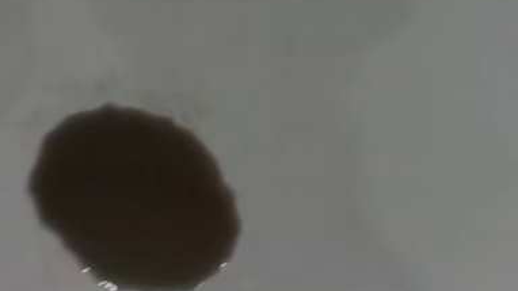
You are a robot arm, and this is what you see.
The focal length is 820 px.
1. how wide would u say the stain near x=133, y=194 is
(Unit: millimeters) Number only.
79
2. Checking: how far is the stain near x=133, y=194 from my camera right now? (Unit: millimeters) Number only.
292
